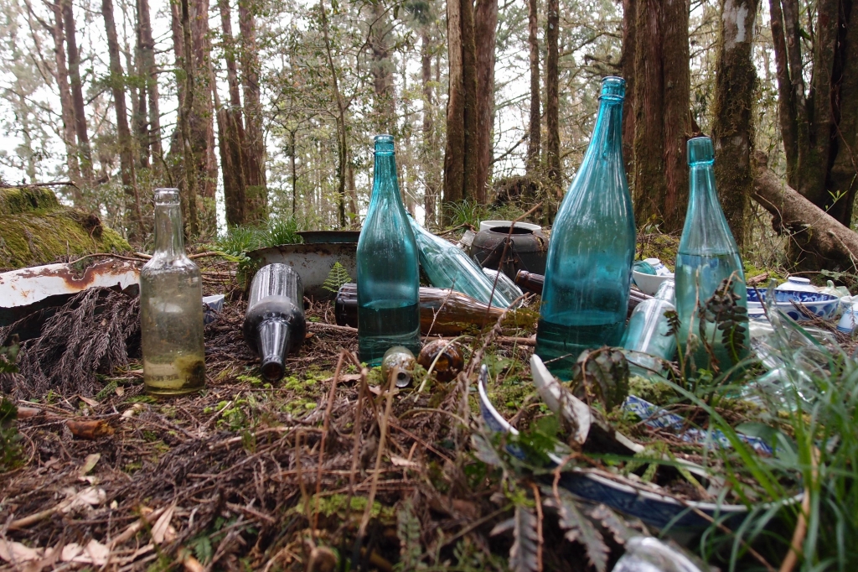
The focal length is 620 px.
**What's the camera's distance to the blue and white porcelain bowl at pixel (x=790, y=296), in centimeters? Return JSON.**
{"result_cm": 117.4}

